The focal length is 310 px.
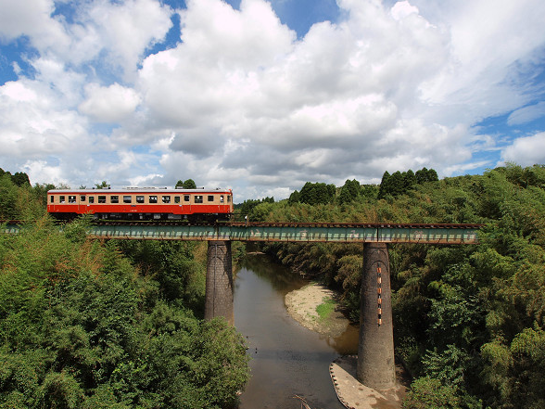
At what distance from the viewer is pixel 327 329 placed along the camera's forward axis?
27.9 m

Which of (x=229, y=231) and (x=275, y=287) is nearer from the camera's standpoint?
(x=229, y=231)

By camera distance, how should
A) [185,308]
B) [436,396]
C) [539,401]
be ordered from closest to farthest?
[539,401] < [436,396] < [185,308]

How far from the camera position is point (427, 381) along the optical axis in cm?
1521

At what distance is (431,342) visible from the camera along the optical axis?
18.9m

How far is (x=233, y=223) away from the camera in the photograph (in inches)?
827

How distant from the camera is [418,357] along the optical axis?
20.4 meters

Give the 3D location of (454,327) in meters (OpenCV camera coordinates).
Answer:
(10.35, 7.01, 17.26)

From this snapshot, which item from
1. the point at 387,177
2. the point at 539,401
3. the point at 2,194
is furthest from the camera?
the point at 387,177

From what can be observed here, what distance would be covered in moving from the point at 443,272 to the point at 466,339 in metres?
5.86

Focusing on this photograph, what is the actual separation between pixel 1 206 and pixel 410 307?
4211cm

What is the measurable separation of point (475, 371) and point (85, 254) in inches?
848

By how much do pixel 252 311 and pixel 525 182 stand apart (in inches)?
1067

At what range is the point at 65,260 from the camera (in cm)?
1496

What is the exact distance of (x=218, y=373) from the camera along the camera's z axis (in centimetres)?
1467

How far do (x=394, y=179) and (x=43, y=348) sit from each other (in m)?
46.0

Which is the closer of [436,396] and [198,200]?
[436,396]

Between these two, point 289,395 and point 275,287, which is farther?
point 275,287

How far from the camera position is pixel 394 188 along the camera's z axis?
46592mm

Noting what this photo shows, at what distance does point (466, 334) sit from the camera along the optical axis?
53.4ft

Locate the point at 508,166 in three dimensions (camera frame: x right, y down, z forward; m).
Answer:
(20.14, -3.23, 25.70)

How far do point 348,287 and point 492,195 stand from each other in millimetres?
15912

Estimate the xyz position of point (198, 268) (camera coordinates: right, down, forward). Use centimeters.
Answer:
(-723, 630, 3022)
